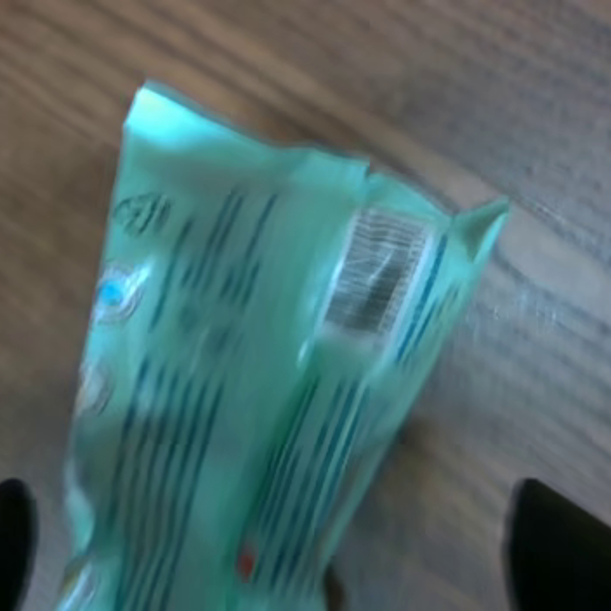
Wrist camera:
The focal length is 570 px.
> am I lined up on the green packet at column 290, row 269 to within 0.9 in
no
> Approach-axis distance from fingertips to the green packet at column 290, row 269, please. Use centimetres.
approx. 2.6 cm
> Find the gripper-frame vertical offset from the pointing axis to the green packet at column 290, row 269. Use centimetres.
3.4 cm up
